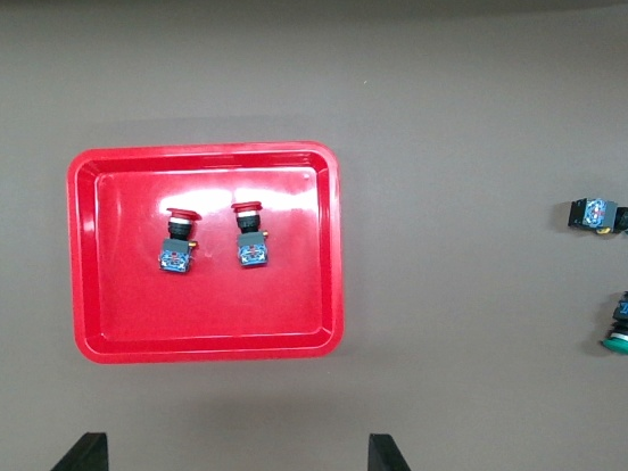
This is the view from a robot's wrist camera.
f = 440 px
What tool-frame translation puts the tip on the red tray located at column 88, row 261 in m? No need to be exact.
Left 0.21 m, then up 0.05 m, then forward 0.39 m.
